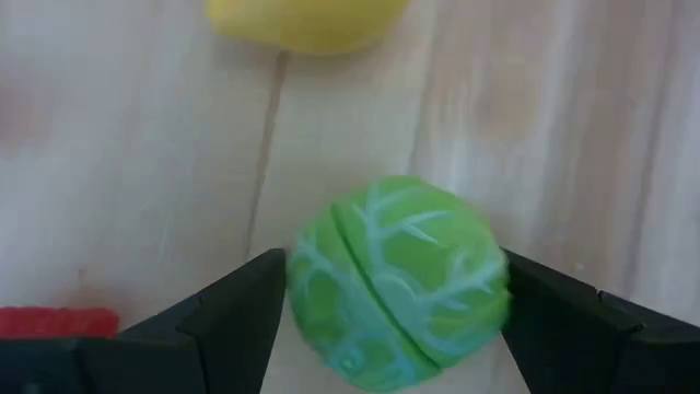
Question: my fingertips and the green cabbage: how far apart? Give it in centimeters. Number only.
Answer: 3.7

